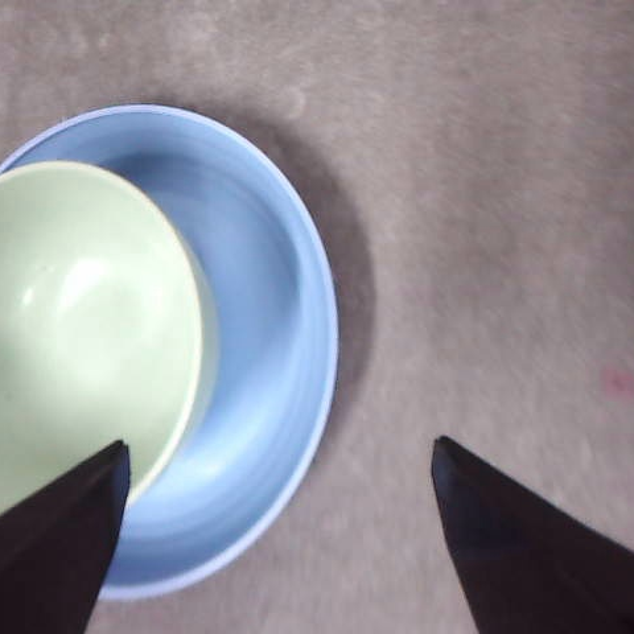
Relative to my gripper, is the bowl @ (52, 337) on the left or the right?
Left
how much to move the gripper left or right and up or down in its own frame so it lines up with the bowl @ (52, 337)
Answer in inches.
Left 4.3 inches, then down 1.6 inches
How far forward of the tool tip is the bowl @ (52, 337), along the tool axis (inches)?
~6.3 inches
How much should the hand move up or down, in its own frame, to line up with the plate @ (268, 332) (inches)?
Down 1.0 inches
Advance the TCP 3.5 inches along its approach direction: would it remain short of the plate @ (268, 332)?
Yes
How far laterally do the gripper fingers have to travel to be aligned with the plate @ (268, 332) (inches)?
Left 0.2 inches
